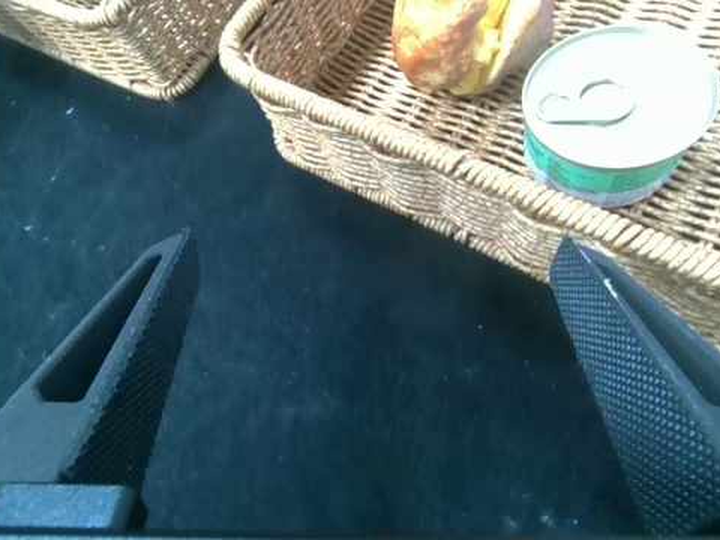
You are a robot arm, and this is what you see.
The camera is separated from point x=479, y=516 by 7.3 inches.
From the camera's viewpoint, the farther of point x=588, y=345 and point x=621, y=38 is point x=621, y=38.
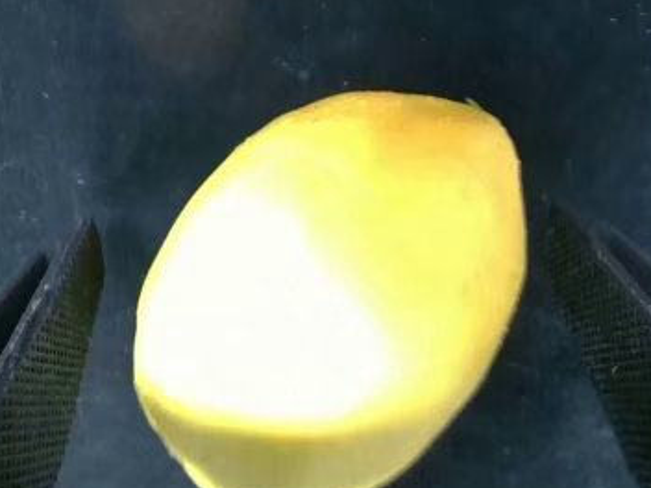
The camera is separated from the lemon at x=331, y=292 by 3.3 inches.
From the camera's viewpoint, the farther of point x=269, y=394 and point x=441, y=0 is point x=441, y=0.
